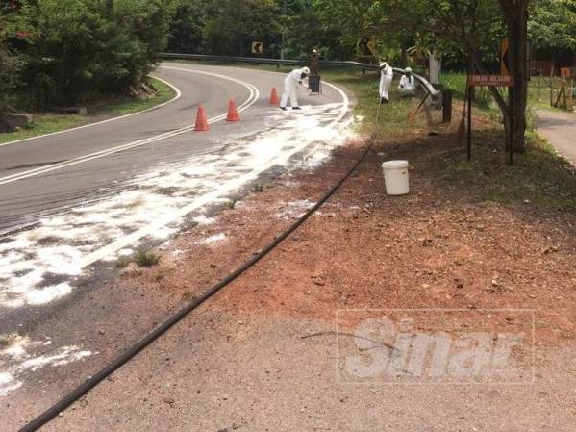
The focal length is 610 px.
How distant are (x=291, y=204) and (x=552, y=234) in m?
3.19

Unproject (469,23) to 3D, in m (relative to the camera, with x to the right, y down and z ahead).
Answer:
(3.62, -3.83, 12.05)

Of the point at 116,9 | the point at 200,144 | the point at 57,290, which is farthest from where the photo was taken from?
the point at 116,9

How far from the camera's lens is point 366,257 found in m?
6.08

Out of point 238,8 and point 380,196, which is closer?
point 380,196

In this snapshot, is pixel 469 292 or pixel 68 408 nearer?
pixel 68 408

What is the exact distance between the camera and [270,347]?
435cm

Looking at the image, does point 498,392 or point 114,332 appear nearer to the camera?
point 498,392

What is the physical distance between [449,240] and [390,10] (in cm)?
646

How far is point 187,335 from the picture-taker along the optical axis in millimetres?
4542

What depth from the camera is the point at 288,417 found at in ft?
11.6

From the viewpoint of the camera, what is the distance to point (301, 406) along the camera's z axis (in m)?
3.65

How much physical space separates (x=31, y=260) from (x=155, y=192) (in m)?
2.92

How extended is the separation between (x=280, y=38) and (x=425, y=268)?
49417mm

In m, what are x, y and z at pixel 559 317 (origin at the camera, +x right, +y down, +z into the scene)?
(2.12, 0.80, 4.74)

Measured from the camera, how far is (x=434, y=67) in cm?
2058

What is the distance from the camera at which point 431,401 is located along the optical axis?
368cm

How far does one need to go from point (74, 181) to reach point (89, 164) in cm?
173

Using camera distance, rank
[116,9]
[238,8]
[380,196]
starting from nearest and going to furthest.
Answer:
[380,196]
[116,9]
[238,8]

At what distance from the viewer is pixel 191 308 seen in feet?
16.1

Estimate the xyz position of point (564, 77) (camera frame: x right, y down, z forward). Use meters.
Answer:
(14.54, -7.27, 31.79)

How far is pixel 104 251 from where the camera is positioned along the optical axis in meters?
6.31

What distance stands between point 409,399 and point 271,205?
15.0ft
